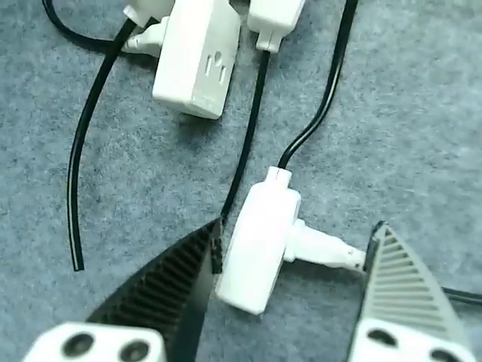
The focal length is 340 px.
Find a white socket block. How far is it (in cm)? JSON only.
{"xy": [256, 250], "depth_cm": 12.9}
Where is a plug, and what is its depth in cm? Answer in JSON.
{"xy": [324, 250], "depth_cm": 12.9}
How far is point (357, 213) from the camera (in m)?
0.14
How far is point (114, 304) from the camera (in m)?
0.09
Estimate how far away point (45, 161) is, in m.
0.19
